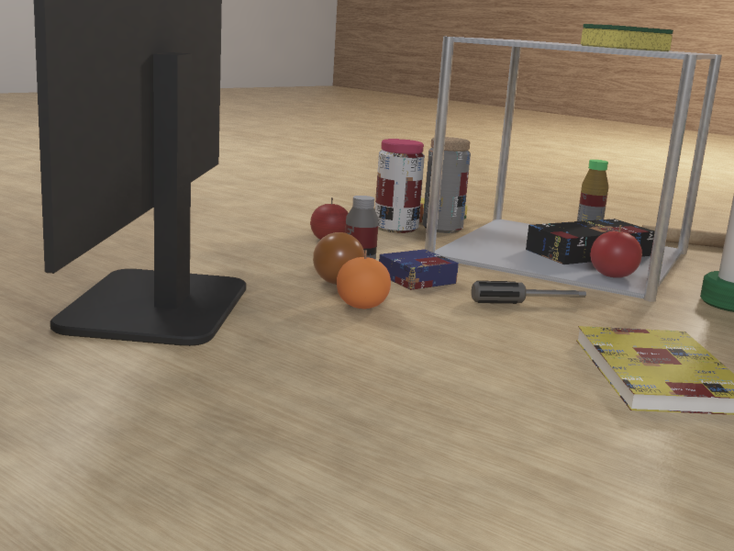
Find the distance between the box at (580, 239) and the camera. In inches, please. 49.2 in from the camera.
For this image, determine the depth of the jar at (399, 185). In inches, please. I'd estimate 53.9 in.
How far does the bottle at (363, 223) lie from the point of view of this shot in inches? Roughly 46.3 in.
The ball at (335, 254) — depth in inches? About 41.9 in.
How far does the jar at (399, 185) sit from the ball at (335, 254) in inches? Close to 13.3 in.
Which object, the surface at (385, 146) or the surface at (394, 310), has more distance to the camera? The surface at (385, 146) is the farther one.
